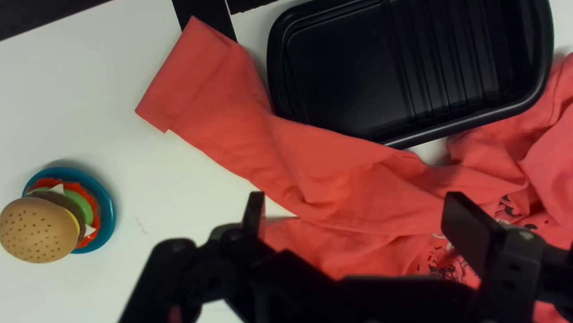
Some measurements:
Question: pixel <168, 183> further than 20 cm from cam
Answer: Yes

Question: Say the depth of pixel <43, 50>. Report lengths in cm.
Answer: Roughly 32.9 cm from the viewpoint.

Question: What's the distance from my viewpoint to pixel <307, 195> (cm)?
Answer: Close to 33.3 cm.

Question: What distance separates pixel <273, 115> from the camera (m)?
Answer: Its depth is about 0.308 m.

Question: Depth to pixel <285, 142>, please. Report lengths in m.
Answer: I'd say 0.299 m.

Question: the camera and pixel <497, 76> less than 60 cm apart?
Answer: Yes

